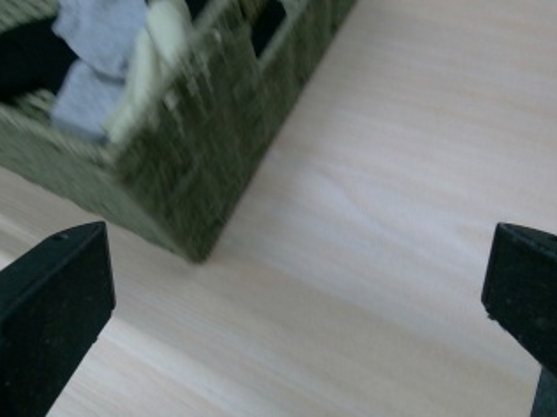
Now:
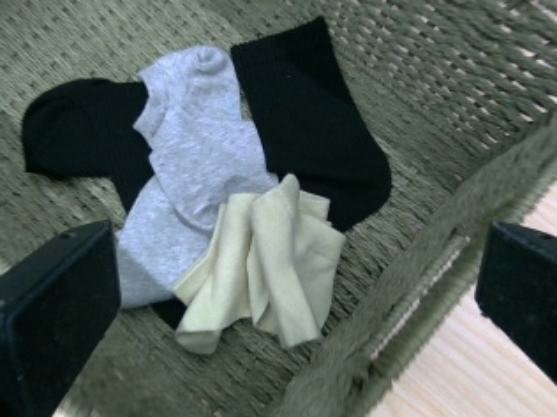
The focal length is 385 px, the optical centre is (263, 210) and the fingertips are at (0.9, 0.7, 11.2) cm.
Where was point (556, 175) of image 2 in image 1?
out of view
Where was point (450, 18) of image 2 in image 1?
out of view
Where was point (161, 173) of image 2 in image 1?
[80, 49]
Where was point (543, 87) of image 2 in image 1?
out of view
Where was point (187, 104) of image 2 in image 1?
[97, 7]
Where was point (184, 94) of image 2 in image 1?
[93, 2]
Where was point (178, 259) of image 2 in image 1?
[105, 109]
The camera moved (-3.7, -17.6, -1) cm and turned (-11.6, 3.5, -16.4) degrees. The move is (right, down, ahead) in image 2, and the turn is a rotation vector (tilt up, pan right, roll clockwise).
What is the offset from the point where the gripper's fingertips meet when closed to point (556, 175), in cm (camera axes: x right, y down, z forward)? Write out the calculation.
Match in image 1: out of view, so can't triangulate
Depth by eye ≈ 15.0 cm
Right of the camera = (x − centre x) × depth ÷ focal length = (556 − 263) × 15.0 ÷ 385 = 11.4 cm
Down from the camera = (y − centre y) × depth ÷ focal length = (175 − 210) × 15.0 ÷ 385 = -1.4 cm
From the fingertips = (right, down, depth) − fingertips = (11.4, -1.4, 15.0) − (0.9, 0.7, 11.2) = (10.5, -2.1, 3.8) cm
Is that point where the fingertips would close? no
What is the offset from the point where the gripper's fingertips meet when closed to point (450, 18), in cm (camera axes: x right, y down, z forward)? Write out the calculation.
Match in image 1: out of view, so can't triangulate
Depth by eye ≈ 20.5 cm
Right of the camera ≈ 10.1 cm
Down from the camera ≈ -10.4 cm
From the fingertips = (right, down, depth) − fingertips = (10.1, -10.4, 20.5) − (0.9, 0.7, 11.2) = (9.2, -11.1, 9.3) cm
Is that point where the fingertips would close? no
